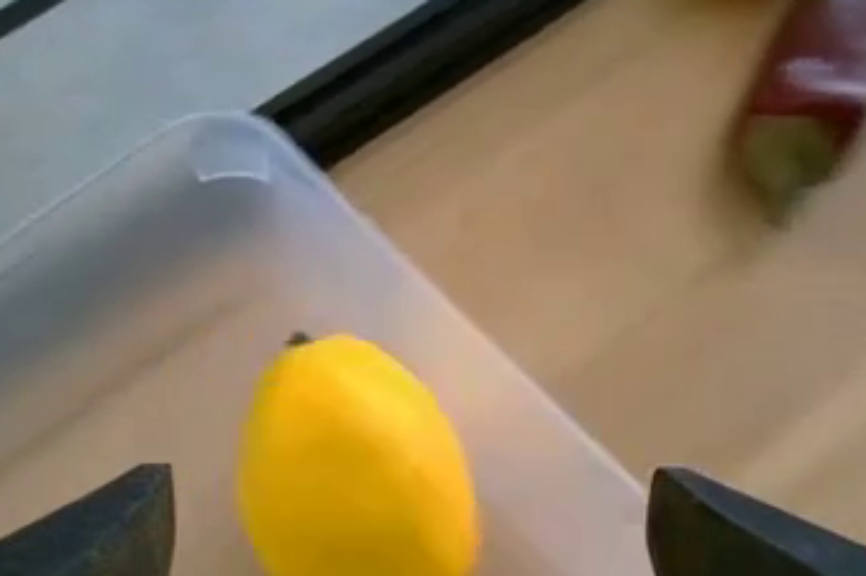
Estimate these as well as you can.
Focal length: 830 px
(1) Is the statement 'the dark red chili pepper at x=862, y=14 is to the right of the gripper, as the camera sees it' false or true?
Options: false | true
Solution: true
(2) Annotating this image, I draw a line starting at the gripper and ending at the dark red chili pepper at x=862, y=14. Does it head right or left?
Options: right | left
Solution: right
